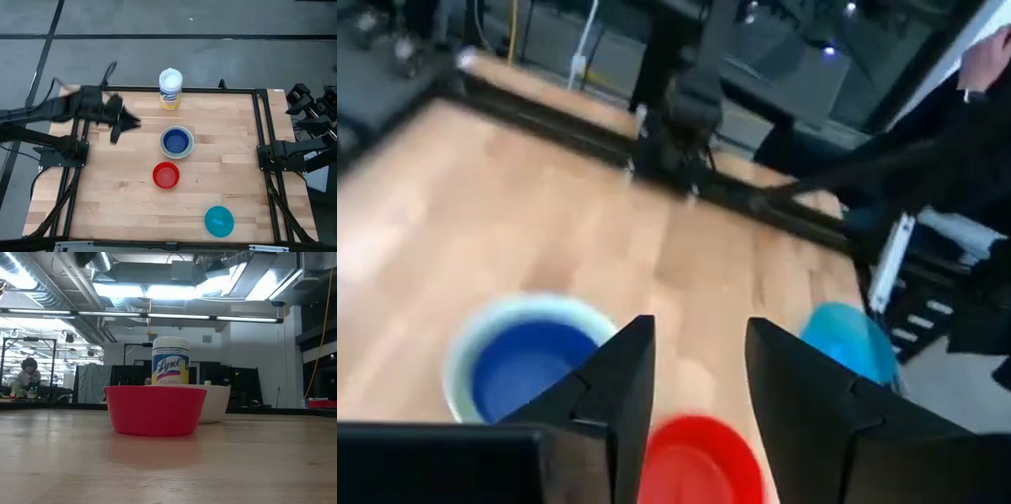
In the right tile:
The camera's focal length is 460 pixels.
The alignment correction needed for the pale bowl seen at (471, 366) in the tool frame is 17 cm to the left and 16 cm down.
Counting only the direction the gripper points, the pale bowl seen at (471, 366) is ahead of the jaw tips by 23 cm.
